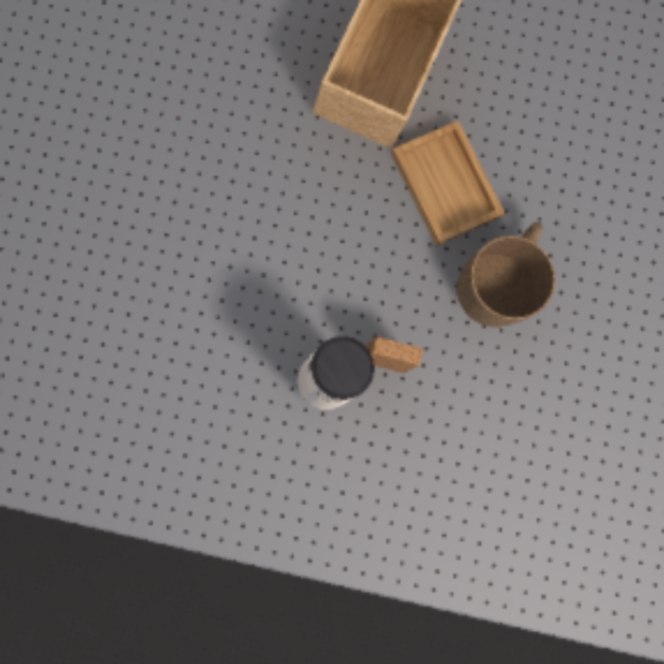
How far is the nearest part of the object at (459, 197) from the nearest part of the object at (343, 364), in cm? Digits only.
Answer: 14.5
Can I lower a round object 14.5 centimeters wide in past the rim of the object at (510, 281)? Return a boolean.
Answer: false
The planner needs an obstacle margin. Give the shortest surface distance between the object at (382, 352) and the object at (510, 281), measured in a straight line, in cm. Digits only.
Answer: 7.0
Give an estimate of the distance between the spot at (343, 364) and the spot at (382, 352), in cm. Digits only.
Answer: 7.2
